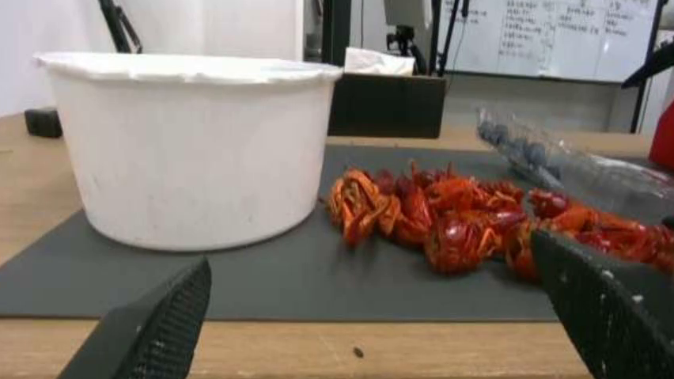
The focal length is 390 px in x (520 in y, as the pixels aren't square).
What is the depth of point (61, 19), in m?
0.706
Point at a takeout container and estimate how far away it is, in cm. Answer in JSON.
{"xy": [195, 149], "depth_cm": 23.6}
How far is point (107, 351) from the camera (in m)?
0.079
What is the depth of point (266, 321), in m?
0.212
